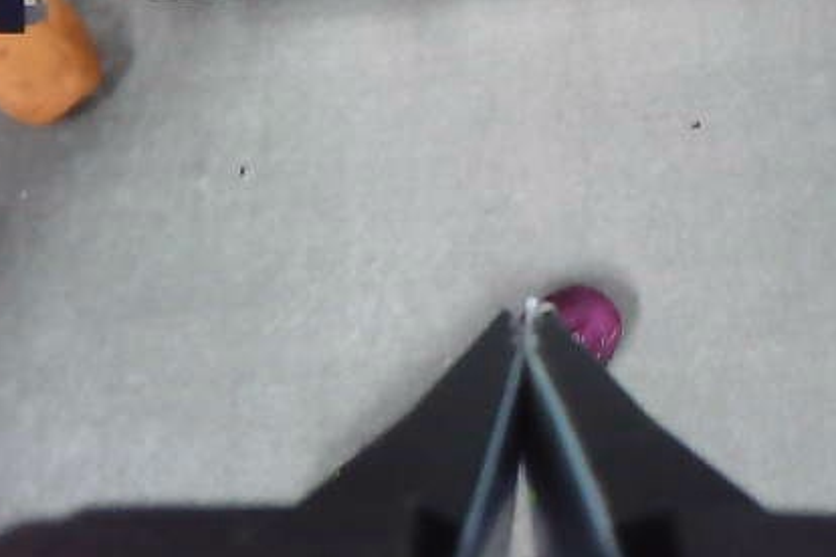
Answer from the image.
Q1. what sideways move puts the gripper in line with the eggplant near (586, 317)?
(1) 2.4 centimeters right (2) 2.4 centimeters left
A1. (1)

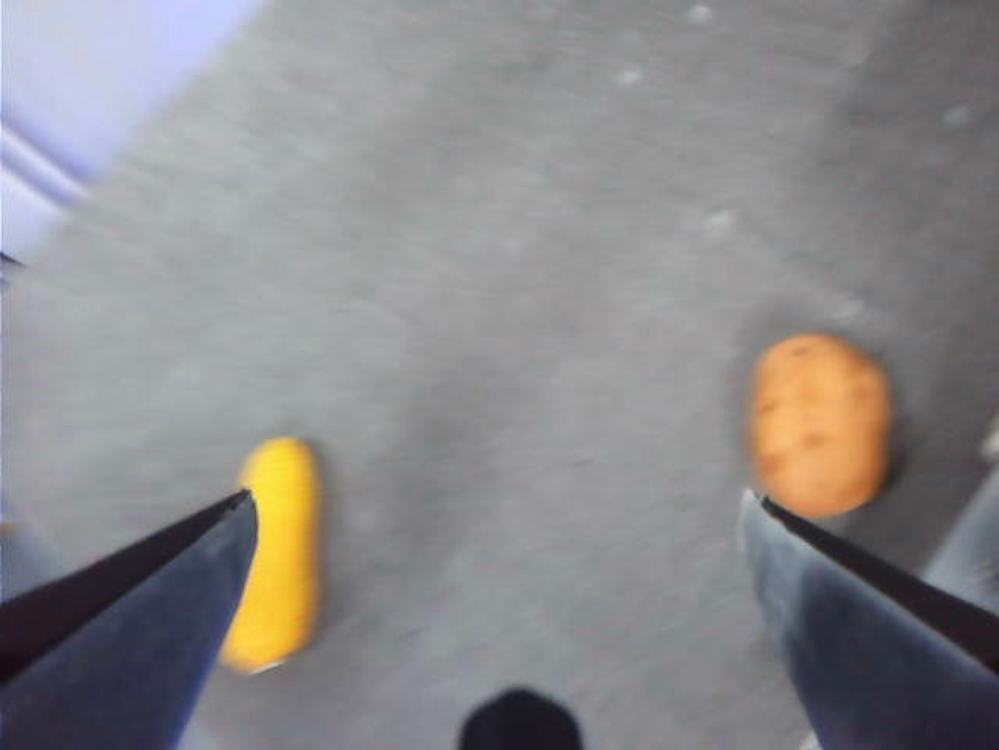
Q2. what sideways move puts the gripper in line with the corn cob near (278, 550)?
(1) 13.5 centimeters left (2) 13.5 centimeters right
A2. (1)

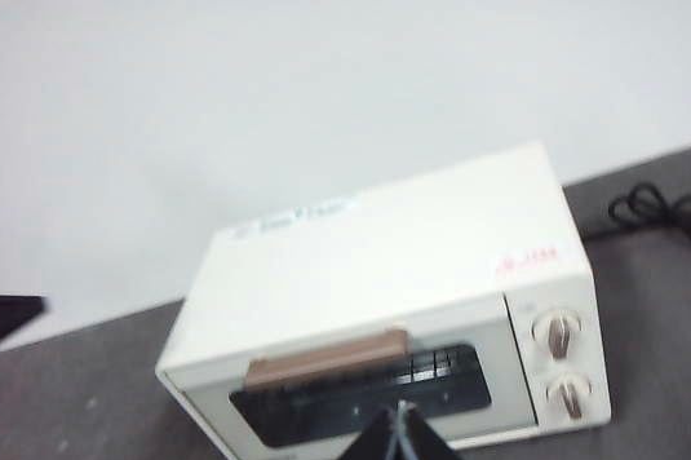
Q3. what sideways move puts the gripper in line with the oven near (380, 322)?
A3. 1.6 centimeters left

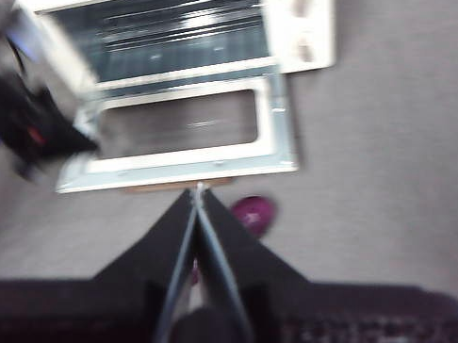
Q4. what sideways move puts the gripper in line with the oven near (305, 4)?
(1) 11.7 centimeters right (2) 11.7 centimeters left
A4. (1)

